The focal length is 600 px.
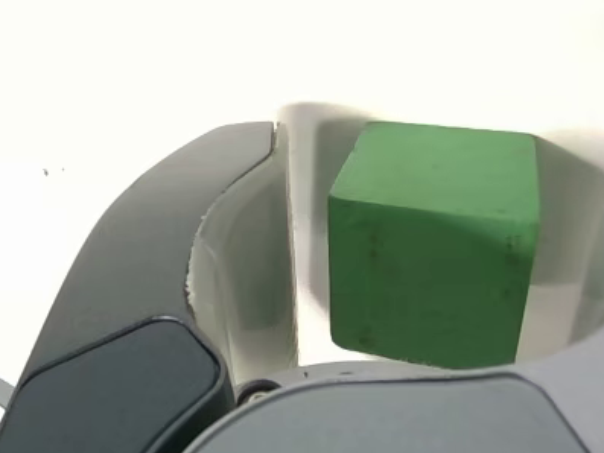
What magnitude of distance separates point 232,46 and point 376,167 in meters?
0.05

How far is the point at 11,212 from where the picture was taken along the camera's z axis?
21.0cm

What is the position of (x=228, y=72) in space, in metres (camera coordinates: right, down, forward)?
(-0.019, -0.040, 0.150)

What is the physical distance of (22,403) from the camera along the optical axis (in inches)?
2.67

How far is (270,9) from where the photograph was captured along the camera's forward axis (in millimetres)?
138

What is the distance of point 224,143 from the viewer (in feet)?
0.35

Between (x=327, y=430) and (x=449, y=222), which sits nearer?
(x=327, y=430)

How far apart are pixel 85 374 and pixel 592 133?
0.11m

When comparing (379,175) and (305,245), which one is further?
(305,245)

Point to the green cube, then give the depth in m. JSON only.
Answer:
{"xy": [437, 243], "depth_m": 0.112}

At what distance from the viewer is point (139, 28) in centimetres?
15.1

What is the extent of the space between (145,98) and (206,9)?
0.109 ft

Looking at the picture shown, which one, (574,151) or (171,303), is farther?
(574,151)

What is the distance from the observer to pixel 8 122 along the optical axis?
0.18 m

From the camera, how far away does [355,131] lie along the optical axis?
0.15 m

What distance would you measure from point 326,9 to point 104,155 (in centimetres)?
8.6

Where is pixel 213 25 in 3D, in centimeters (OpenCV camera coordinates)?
(-2.2, -5.0, 14.4)

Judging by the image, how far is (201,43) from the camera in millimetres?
148
